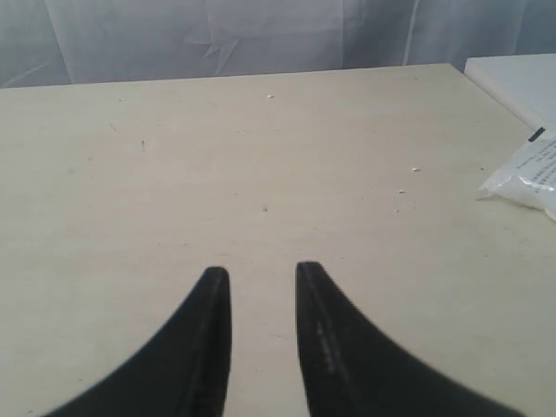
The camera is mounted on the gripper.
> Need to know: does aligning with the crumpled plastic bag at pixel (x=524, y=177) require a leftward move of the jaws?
nope
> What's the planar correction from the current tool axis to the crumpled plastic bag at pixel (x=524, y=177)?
right 23.5 centimetres / down 6.9 centimetres
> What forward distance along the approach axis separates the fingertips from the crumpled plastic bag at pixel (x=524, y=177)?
27.6 centimetres
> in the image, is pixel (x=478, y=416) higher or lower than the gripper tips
lower
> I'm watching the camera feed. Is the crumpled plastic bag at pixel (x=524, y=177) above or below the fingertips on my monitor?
above
